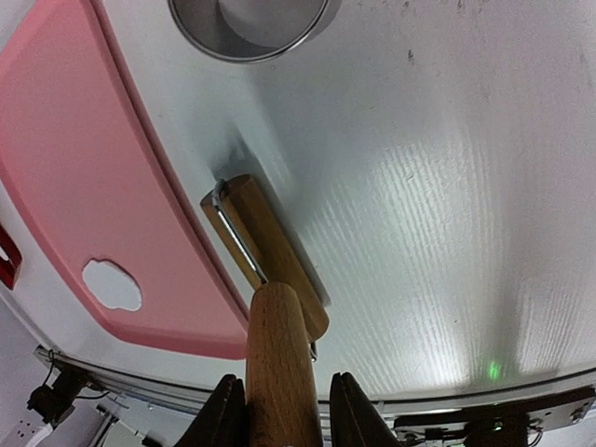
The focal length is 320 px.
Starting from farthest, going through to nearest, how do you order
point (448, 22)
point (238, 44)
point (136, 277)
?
point (136, 277), point (238, 44), point (448, 22)

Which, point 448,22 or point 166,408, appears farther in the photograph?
point 166,408

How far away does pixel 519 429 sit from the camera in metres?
0.186

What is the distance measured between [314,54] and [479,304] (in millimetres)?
167

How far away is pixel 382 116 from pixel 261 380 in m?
0.113

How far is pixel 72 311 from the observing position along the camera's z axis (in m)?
0.371

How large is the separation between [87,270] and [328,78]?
0.932 ft

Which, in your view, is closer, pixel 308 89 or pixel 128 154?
pixel 308 89

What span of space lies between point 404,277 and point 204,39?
0.158 meters

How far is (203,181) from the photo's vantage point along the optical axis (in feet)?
0.570

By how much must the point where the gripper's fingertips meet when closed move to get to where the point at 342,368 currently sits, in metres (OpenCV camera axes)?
(0.040, 0.068, 0.152)

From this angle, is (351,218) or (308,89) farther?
(351,218)

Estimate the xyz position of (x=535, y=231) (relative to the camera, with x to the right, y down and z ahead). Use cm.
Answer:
(12.6, 0.4, 13.3)

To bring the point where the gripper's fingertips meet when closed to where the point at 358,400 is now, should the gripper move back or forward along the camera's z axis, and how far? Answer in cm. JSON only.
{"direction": "back", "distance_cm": 2.2}

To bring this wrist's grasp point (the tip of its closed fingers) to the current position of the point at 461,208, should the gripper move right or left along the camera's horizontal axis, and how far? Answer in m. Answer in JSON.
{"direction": "right", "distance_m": 0.080}

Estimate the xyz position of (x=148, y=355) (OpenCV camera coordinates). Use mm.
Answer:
(-181, 166, 357)

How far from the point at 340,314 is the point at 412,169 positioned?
0.111 meters

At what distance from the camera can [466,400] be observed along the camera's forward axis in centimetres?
22.6

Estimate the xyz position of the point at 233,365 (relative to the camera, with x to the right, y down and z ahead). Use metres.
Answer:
(-0.057, 0.140, 0.294)

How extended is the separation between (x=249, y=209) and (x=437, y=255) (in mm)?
102

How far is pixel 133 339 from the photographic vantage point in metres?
0.323

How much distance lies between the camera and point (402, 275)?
0.173m

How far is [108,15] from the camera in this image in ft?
0.419

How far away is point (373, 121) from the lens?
0.130 metres

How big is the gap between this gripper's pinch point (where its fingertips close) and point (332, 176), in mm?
95

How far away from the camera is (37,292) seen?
392mm

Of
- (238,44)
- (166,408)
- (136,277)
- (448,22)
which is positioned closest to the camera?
(448,22)
